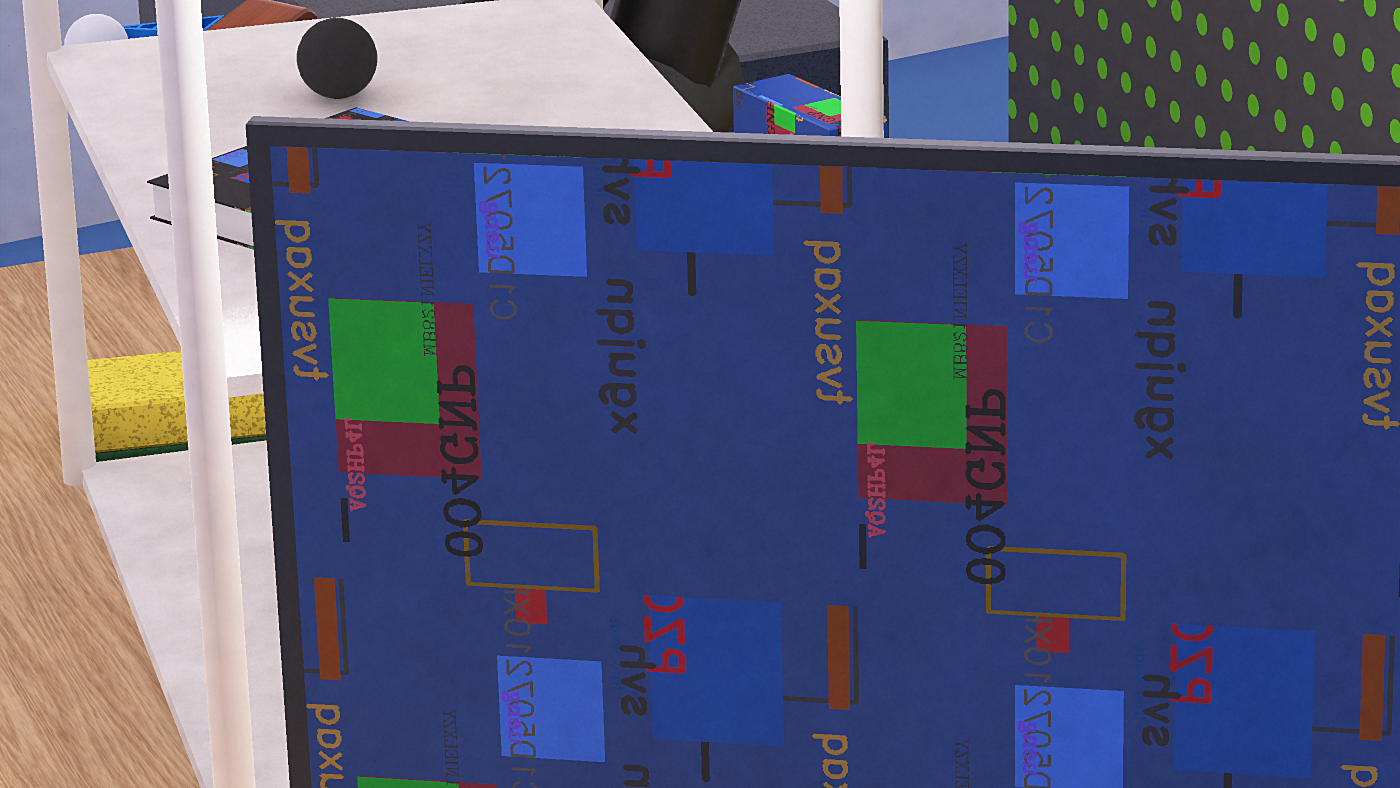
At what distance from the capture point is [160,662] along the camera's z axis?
214.2 cm

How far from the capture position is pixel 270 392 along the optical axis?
5.503 ft

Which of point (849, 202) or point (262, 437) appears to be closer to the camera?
point (849, 202)

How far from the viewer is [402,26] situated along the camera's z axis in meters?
2.308

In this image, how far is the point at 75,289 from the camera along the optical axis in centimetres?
233.3

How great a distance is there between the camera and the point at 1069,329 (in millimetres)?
1608

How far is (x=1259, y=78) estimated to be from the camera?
2.608m

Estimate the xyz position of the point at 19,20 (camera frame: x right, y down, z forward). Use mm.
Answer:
(-788, -433, 5158)

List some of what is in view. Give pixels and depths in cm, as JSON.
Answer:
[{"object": "ball", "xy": [336, 58], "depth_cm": 217.3}]

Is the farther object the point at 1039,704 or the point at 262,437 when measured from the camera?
the point at 262,437

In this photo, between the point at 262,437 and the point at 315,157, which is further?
the point at 262,437

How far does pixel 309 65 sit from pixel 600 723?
57.6 cm

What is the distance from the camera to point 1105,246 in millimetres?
1594

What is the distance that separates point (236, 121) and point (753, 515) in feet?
1.947

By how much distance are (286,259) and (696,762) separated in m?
0.249

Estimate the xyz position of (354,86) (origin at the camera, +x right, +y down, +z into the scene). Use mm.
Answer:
(-169, -151, 2184)

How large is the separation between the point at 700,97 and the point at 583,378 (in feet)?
3.160

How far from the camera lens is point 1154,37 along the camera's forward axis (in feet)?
8.940
